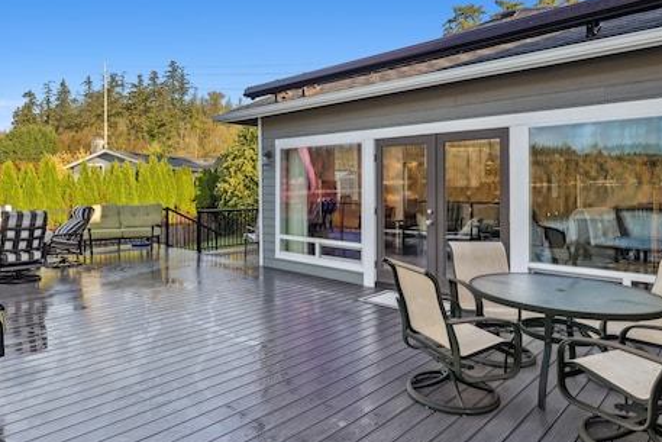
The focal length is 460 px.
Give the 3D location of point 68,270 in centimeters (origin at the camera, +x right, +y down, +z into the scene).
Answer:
(-463, 87, 790)

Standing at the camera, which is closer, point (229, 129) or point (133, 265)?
point (133, 265)

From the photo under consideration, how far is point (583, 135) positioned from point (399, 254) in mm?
2696

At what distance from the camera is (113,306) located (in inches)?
215

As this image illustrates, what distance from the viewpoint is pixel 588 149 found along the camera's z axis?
15.8 feet

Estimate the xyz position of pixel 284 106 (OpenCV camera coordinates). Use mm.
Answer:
(-737, -1807, 7139)

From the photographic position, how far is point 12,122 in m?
35.7

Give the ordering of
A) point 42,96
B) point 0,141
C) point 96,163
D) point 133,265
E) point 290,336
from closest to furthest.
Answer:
point 290,336, point 133,265, point 96,163, point 0,141, point 42,96

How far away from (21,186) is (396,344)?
47.9 ft

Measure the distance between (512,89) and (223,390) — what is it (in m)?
4.34

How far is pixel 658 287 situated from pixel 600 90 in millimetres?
2071

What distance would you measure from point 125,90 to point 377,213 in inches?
1399

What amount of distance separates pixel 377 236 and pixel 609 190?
2887 mm

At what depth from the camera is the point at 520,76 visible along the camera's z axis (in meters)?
5.15

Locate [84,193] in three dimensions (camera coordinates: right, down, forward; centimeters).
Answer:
(-862, -96, 1555)

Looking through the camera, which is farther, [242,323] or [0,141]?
[0,141]

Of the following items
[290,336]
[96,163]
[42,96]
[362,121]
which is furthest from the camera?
[42,96]

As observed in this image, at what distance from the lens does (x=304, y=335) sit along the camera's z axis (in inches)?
176

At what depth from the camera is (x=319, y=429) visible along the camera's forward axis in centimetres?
271

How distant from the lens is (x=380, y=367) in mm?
3686

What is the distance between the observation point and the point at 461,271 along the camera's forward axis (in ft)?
13.6

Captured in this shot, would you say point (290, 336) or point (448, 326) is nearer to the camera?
point (448, 326)

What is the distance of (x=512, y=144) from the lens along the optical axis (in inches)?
207
